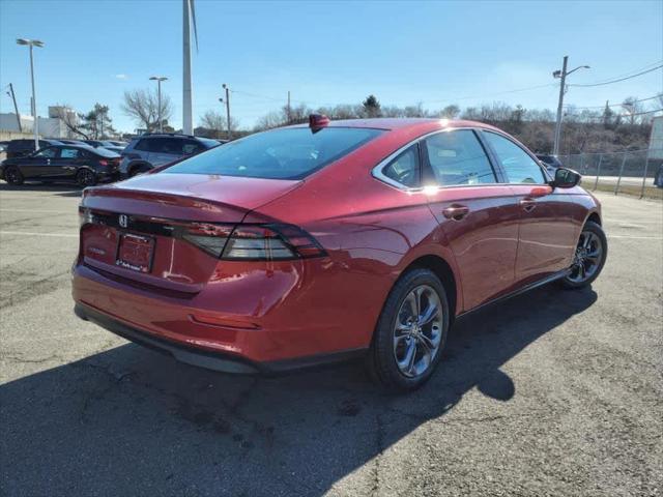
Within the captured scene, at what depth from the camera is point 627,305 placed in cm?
502

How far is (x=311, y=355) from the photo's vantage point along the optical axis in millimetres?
2520

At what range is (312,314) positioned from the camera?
2449mm

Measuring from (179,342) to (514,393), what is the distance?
2038 mm

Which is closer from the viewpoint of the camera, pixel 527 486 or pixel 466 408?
pixel 527 486

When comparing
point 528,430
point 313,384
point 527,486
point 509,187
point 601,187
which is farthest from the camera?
point 601,187

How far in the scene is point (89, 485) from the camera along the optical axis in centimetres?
229

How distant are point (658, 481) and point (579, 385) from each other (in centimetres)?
96

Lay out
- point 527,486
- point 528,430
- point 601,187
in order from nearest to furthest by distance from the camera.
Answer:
point 527,486 → point 528,430 → point 601,187

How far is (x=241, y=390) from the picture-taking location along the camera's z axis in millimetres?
3174

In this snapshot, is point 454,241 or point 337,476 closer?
point 337,476

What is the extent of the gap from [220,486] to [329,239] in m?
1.22

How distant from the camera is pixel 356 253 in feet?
8.46

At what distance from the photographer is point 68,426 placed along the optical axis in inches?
109

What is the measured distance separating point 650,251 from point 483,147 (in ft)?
18.1

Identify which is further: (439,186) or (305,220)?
(439,186)

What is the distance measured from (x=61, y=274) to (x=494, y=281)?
180 inches

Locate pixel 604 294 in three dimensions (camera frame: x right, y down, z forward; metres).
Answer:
(2.87, 0.48, 5.42)

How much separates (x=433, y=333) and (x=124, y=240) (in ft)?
6.33

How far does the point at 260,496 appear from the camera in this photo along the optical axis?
2.23 m

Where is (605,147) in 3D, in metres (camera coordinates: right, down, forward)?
(38.02, -14.02, 71.56)

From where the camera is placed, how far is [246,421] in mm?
2828

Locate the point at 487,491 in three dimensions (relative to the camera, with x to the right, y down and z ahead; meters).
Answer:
(0.69, 1.08, 2.28)
